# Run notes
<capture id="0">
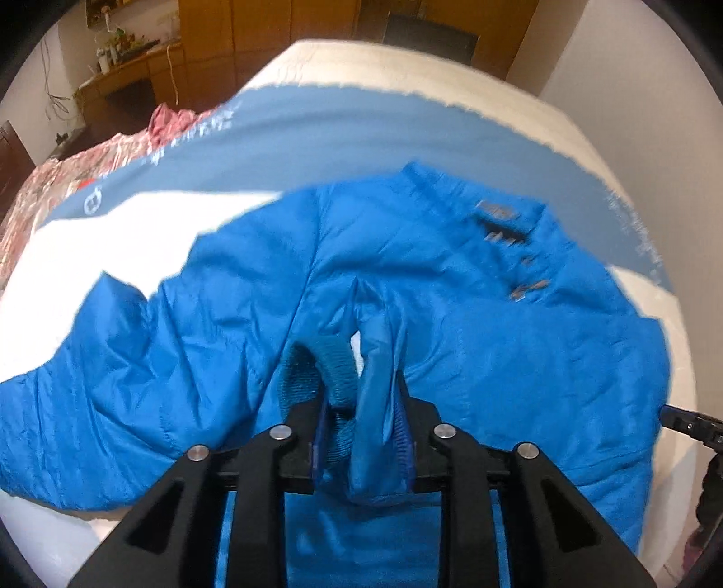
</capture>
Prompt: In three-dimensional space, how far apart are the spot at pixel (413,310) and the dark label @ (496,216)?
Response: 5.5 in

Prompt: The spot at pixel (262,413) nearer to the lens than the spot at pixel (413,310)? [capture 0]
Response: yes

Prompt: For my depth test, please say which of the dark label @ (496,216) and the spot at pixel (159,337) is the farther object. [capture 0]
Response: the dark label @ (496,216)

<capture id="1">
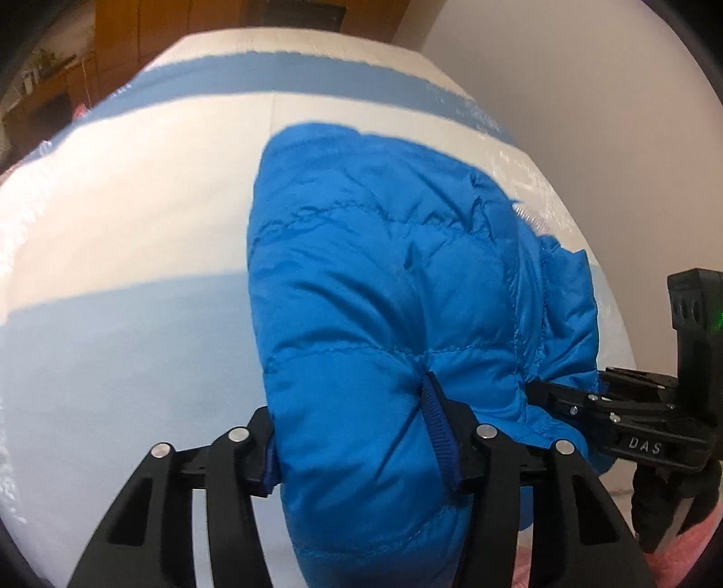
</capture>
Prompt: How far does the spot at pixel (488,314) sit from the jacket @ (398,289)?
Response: 2.1 in

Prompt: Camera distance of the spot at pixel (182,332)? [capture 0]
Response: 5.4 in

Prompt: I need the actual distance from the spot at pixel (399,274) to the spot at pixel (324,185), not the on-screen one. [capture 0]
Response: 3.6 in

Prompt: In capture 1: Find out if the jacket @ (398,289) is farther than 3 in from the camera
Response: yes

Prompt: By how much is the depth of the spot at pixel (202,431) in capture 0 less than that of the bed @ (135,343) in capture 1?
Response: 1.8 in

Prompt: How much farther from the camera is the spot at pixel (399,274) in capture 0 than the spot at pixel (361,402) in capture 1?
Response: 3.8 in

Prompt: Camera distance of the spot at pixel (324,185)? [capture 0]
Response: 7.9 in

